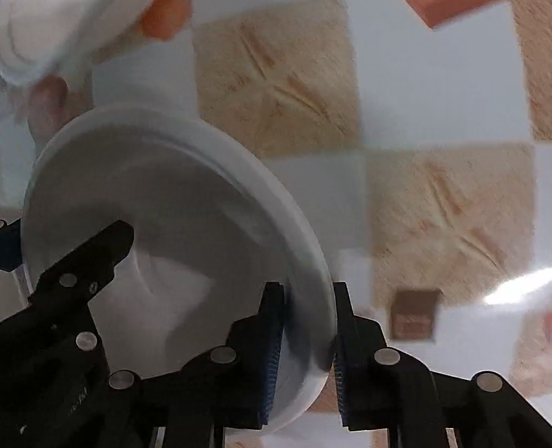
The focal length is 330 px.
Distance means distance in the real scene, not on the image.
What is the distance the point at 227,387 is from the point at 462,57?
14.1cm

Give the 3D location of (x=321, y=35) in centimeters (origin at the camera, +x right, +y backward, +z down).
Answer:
(1.8, -12.2, -7.9)

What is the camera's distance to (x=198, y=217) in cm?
14.7

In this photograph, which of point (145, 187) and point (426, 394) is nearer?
point (426, 394)

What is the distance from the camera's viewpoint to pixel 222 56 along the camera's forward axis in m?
0.137

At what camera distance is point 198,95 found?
14.5 centimetres

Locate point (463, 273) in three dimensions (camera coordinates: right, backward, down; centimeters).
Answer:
(8.1, -12.7, 2.3)

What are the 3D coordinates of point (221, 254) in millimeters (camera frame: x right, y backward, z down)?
(-25, -150, 14)

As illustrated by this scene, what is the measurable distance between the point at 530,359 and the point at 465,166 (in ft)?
0.362

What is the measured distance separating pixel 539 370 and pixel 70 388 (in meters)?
0.205

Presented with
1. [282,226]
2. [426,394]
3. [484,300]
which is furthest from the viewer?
[484,300]

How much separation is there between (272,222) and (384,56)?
0.271ft

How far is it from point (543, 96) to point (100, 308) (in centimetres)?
23.3

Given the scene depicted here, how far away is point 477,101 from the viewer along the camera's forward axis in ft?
0.360

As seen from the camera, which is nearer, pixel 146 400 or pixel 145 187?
pixel 146 400

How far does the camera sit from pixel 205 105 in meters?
0.145

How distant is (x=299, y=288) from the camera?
0.331 ft

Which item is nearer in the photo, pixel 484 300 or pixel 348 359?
pixel 348 359

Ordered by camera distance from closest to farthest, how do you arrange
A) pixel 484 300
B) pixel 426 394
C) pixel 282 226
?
1. pixel 426 394
2. pixel 282 226
3. pixel 484 300

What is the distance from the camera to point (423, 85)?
0.379ft

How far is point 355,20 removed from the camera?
0.116m

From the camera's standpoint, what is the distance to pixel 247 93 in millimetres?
138

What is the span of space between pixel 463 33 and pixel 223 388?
150mm
